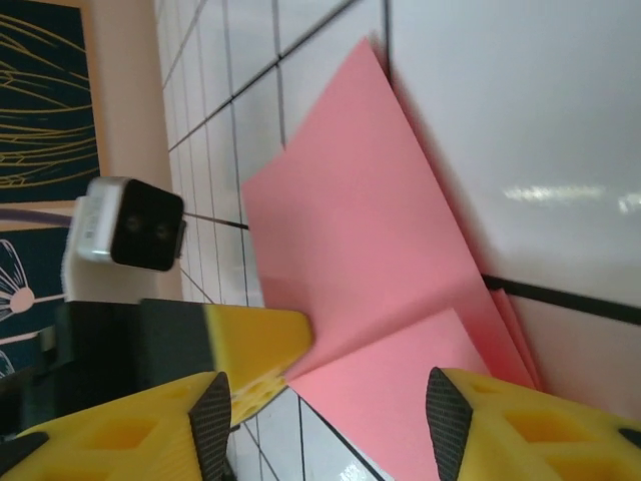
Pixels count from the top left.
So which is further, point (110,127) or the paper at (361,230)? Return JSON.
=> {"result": "point (110,127)"}
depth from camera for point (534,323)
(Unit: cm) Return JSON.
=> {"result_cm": 10}
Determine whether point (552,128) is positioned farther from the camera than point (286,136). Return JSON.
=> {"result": false}
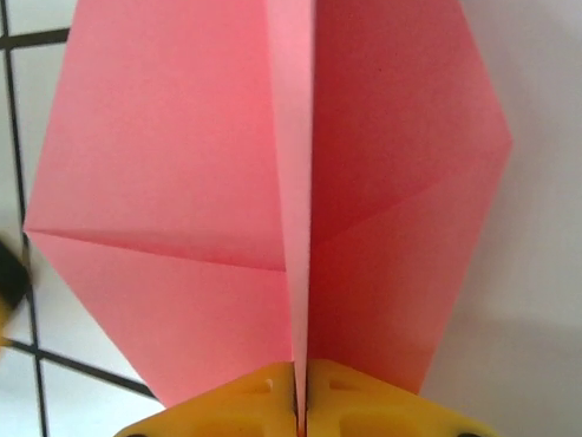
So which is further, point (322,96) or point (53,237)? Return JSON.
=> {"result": "point (53,237)"}
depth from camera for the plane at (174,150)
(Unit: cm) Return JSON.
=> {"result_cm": 9}
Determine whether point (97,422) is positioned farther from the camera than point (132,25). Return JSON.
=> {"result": true}
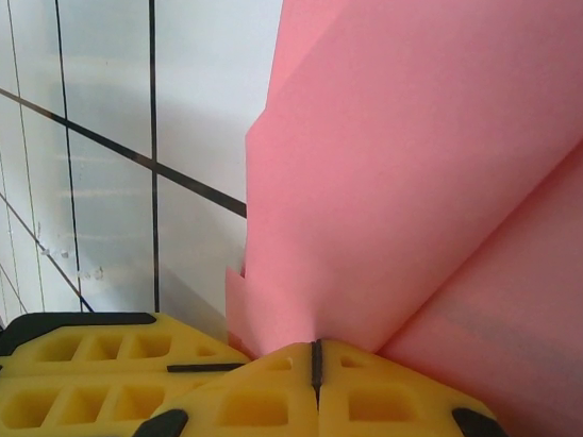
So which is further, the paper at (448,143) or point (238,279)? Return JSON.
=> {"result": "point (238,279)"}
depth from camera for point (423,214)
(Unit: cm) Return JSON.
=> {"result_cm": 7}
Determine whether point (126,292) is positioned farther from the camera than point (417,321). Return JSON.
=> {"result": true}
